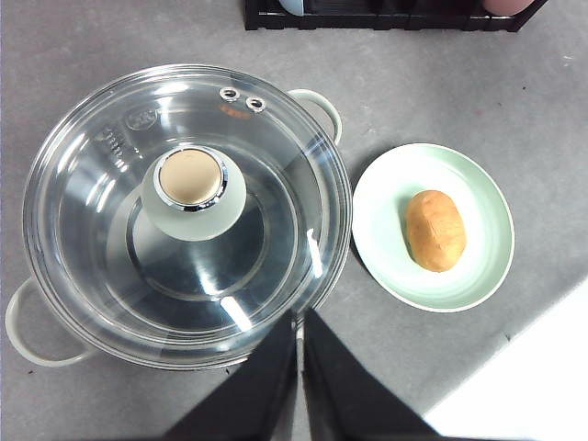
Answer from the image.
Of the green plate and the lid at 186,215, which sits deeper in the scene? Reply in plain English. Seen from the camera, of the green plate and the lid at 186,215 the further one is the green plate.
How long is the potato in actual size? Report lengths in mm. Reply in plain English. In real life, the potato is about 91 mm long.
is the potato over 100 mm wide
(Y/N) N
